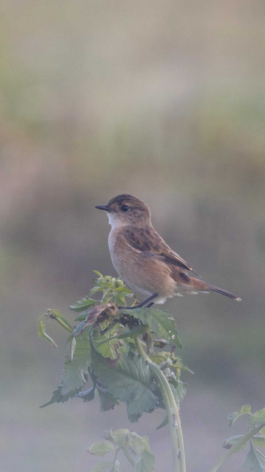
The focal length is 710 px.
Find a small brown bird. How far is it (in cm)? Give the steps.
Pixel: (148, 255)
Opposite edges: (104, 205), (237, 300)
Apparent span = √((237 − 104)² + (300 − 205)²) = 163 px
Physical span ≈ 11.5 cm
Distance = focal length × physical span / apparent span = 710 × 11.5 / 163 = 50.1 cm
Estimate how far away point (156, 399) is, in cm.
32.9
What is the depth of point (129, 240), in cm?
51.9
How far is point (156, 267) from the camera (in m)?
0.487
